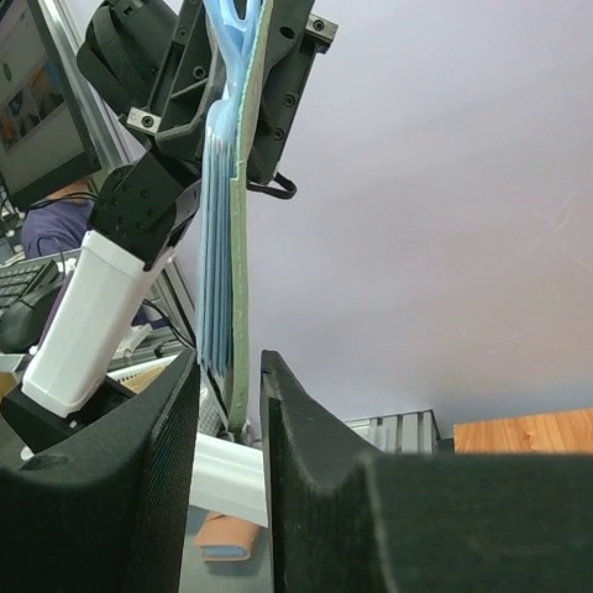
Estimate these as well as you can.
(1) How far forward, along the gripper's axis, is the slippery sleeves @ (219,247) from the tips of the jaws (cm)? Number only.
Solution: 1.2
(2) sideways offset the slippery sleeves @ (219,247) vs gripper
(in cm) Number only. Count right as positive.
Solution: -0.2
